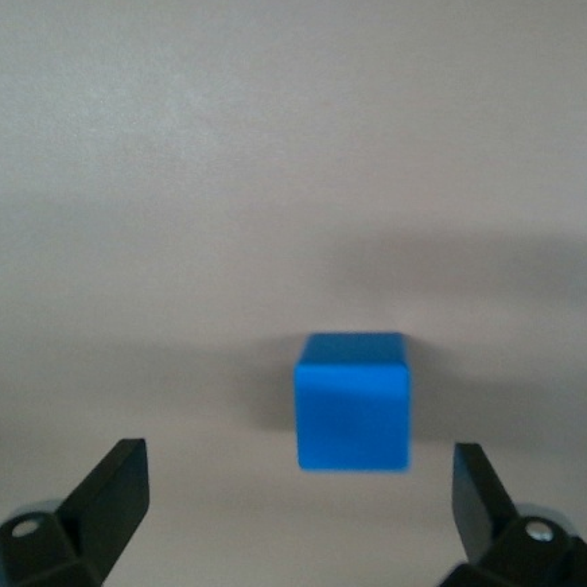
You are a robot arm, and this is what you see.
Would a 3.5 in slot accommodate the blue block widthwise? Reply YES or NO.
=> YES
